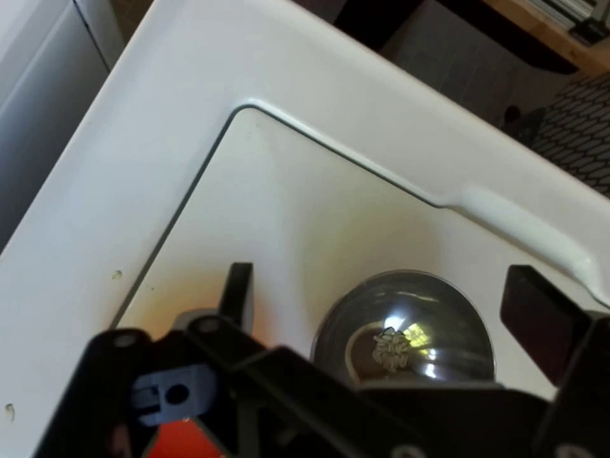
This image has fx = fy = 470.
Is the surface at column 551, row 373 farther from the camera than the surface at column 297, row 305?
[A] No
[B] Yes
[A] No
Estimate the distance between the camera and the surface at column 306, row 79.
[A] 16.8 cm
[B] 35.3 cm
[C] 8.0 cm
[B] 35.3 cm
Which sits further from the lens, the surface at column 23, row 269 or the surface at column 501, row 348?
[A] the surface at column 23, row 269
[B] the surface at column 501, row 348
[B] the surface at column 501, row 348
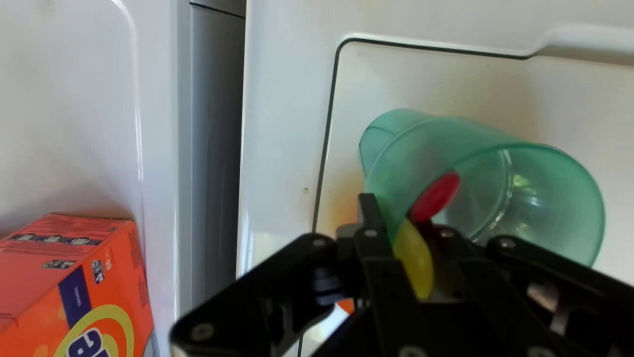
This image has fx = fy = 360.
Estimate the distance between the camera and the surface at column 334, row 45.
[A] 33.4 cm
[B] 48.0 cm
[A] 33.4 cm
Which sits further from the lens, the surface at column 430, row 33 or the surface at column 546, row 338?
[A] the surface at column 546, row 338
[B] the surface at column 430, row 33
[B] the surface at column 430, row 33
